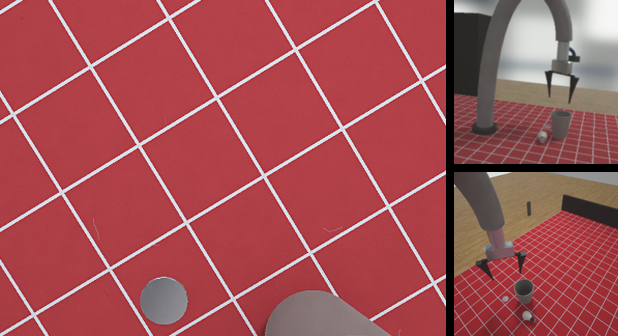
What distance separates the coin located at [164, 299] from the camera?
about 255 mm
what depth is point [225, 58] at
about 248 mm
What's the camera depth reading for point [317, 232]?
about 255 mm
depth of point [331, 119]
about 250 mm
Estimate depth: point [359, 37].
about 247 mm
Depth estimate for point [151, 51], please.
about 247 mm
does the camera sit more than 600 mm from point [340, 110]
nope
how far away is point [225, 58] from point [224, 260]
about 105 mm
